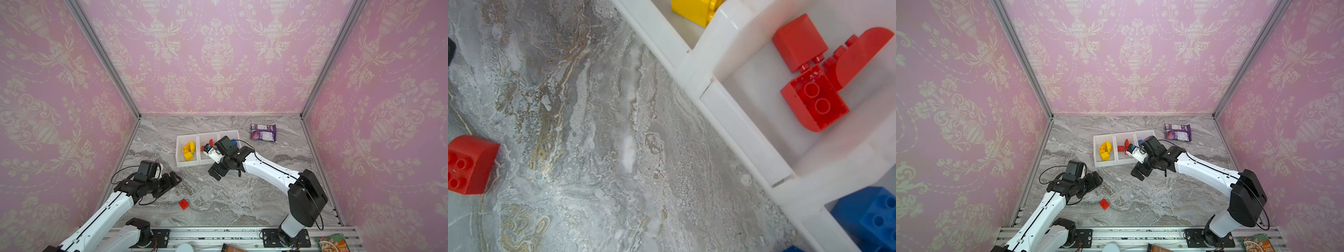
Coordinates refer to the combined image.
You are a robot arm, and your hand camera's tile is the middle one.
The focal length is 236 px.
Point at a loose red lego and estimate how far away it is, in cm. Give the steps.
Location: (466, 165)
Endpoints: (456, 192), (474, 136)
Size in pixels = √((474 - 456)² + (192 - 136)²) = 59 px
Real size ≈ 5.0 cm
Depth = focal length · real size / size in pixels = 236 · 5.0 / 59 = 20.0 cm
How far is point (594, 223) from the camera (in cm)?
22.0
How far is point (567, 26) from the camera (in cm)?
24.2
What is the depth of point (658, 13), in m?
0.19
